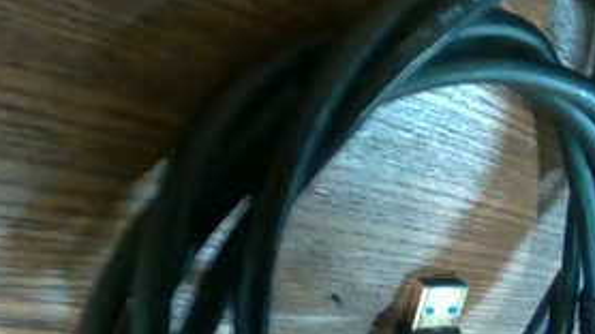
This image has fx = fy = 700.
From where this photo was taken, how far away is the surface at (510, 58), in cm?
11.9
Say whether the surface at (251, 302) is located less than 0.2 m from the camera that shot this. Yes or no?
yes
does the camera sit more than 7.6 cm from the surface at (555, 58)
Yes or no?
yes
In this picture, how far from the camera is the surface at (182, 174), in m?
0.099
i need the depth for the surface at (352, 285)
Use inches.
5.8
